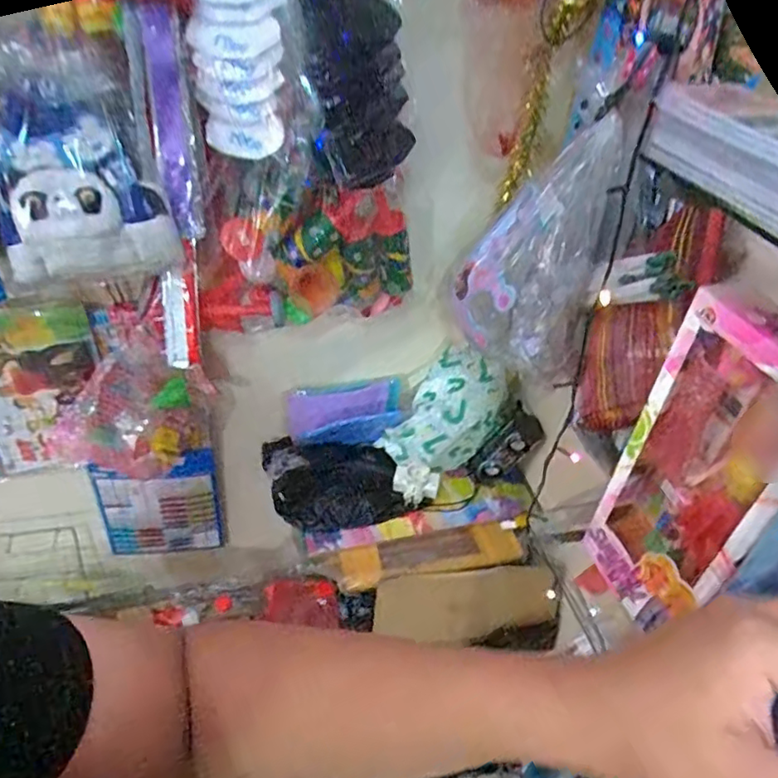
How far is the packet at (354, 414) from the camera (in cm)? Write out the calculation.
Endpoints: (286, 423), (406, 408)
Physical size ≈ 25.5 cm
Size in the image = √((406 - 286)² + (423 - 408)²) = 121 px
Focal length ≈ 600 px
Depth = focal length · physical size / size in the image = 600 · 25.5 / 121 = 126.4 cm
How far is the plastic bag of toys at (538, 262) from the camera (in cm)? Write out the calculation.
Endpoints: (615, 108), (526, 377)
Physical size ≈ 38.2 cm
Size in the image = √((615 - 526)² + (377 - 108)²) = 283 px
Depth = focal length · physical size / size in the image = 600 · 38.2 / 283 = 81.0 cm
